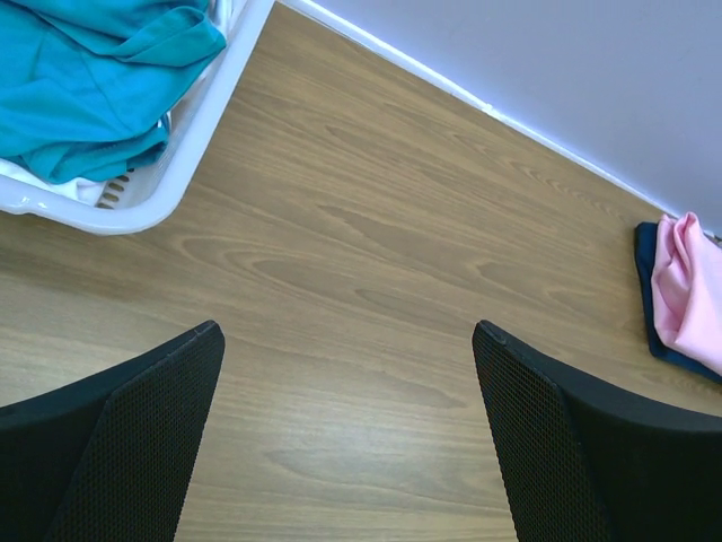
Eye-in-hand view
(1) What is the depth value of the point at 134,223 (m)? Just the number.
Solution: 0.232
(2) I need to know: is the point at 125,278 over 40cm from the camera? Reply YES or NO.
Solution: NO
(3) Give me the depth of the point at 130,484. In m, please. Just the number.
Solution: 0.092
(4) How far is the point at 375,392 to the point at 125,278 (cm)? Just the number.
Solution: 21.6
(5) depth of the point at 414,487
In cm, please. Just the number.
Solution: 36.6
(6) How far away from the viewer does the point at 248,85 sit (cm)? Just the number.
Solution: 42.7
